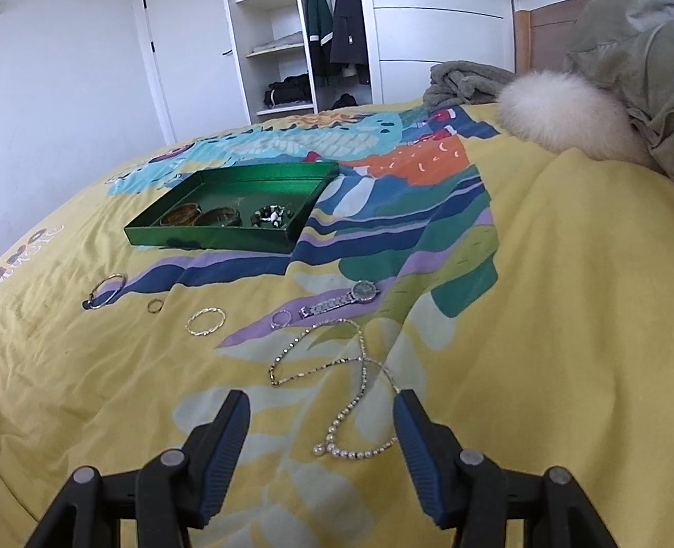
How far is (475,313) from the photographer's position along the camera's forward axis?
18.8cm

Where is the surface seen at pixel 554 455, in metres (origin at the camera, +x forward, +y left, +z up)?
(0.086, -0.086, -0.066)

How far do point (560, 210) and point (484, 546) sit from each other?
21.3 cm

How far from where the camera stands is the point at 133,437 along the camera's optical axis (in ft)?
0.616

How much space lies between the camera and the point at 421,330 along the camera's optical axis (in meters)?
0.217

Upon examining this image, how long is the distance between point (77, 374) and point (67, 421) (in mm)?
59

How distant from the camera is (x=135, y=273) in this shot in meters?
0.378

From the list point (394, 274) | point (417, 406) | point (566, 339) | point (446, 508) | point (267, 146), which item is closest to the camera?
point (446, 508)

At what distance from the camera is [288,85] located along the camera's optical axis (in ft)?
5.279

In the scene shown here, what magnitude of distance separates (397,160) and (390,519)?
517 mm

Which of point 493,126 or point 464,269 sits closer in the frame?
point 464,269

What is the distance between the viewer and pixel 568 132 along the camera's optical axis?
27.6 cm

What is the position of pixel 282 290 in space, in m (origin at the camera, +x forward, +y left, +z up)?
(0.304, 0.053, -0.015)

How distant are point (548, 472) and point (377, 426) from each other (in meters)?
0.124

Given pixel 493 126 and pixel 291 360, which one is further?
pixel 493 126

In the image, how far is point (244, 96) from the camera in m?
1.530

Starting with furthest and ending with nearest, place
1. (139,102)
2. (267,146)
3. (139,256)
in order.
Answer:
1. (139,102)
2. (267,146)
3. (139,256)

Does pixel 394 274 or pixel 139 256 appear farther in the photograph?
pixel 139 256

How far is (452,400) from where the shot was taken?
0.153 metres

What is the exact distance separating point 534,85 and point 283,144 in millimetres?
566

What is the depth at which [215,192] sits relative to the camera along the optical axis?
551mm

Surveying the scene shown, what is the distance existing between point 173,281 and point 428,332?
0.968 feet

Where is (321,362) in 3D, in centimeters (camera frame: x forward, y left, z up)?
(22.7, 1.1, -6.5)
